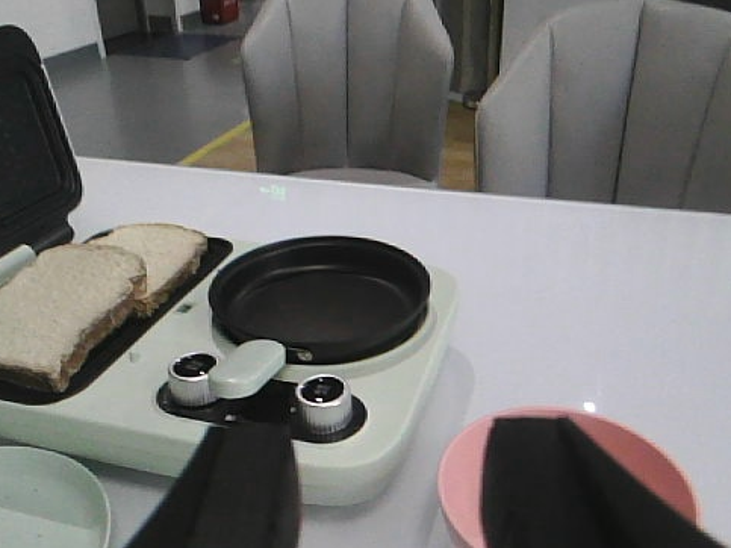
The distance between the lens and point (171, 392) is 18.1 inches.
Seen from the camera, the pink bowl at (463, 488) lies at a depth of 16.3 inches.
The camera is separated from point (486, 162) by 49.8 inches.
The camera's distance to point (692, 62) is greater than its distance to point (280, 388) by 28.9 inches.
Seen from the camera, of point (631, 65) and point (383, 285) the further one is point (631, 65).
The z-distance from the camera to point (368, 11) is 68.5 inches.
